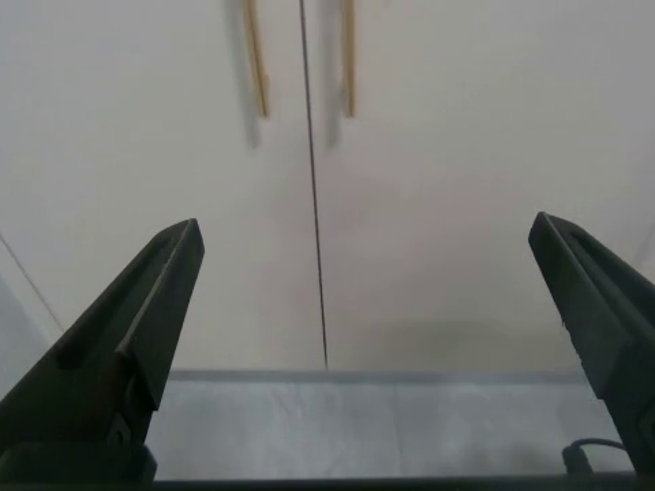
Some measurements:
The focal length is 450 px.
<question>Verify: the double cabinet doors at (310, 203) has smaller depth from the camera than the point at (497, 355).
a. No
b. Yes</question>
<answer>b.</answer>
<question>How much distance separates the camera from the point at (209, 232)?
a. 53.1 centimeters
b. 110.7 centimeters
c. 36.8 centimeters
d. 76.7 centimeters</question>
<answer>a.</answer>
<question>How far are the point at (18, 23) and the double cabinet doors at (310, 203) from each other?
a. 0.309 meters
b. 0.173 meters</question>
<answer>a.</answer>
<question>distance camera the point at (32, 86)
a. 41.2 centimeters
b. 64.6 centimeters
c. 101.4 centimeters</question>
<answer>a.</answer>
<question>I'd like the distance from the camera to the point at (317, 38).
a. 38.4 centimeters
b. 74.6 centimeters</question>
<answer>a.</answer>
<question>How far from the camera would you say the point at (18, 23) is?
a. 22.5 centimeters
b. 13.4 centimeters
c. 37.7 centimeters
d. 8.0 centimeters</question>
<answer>c.</answer>
